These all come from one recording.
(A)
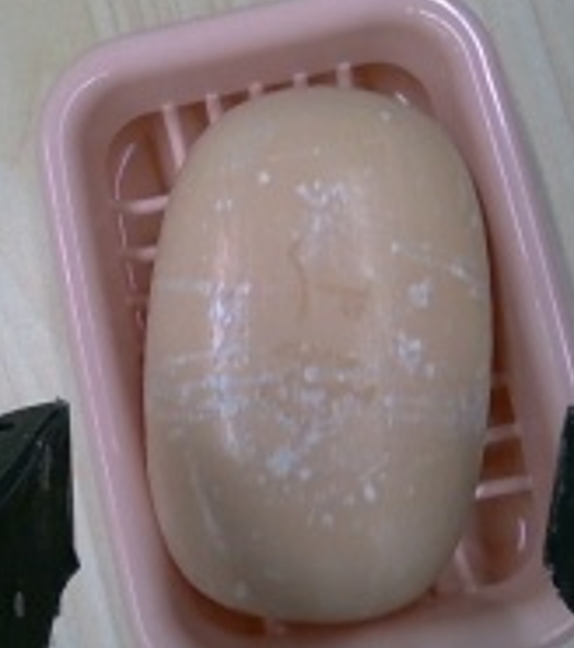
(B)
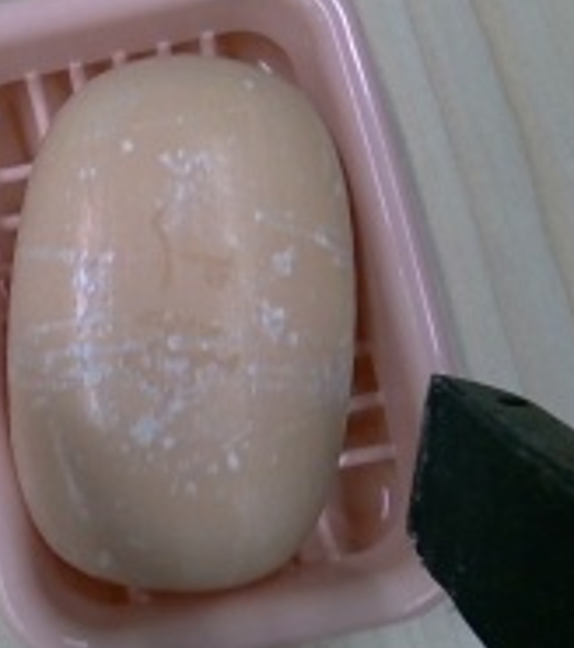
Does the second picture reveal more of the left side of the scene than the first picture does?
no
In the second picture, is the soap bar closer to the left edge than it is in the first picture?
yes
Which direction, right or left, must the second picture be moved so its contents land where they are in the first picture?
right
